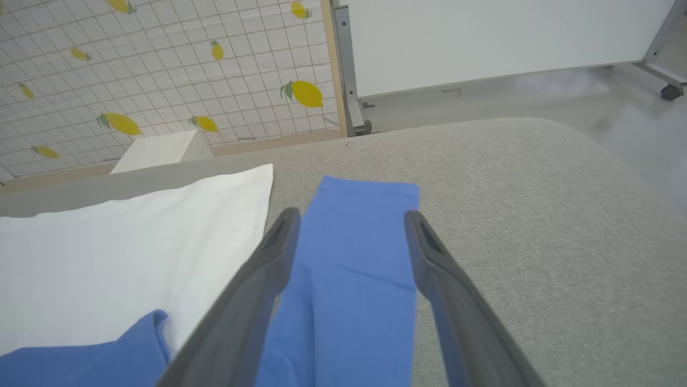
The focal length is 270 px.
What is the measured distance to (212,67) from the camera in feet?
2.322

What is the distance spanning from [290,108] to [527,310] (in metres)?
0.773

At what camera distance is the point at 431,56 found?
892mm

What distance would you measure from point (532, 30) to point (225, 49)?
0.959m

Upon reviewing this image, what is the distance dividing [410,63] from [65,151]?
1219 mm

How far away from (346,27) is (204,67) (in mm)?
424

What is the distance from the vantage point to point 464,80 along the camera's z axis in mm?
969

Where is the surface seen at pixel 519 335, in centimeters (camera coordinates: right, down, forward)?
(11.6, 9.4, 17.2)

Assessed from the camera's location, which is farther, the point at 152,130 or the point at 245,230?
the point at 152,130

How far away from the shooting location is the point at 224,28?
2.113 ft

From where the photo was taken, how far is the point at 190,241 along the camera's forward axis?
0.813ft

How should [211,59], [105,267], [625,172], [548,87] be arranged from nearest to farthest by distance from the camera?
[105,267] < [625,172] < [211,59] < [548,87]

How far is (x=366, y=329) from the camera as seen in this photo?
176mm

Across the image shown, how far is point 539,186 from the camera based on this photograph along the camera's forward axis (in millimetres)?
258

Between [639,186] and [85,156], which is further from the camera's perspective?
[85,156]

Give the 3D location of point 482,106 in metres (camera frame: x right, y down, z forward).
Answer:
(0.526, -0.326, 1.002)

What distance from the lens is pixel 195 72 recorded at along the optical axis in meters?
0.715

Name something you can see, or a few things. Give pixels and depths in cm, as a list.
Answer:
- small white box (160, 151): 79.1 cm
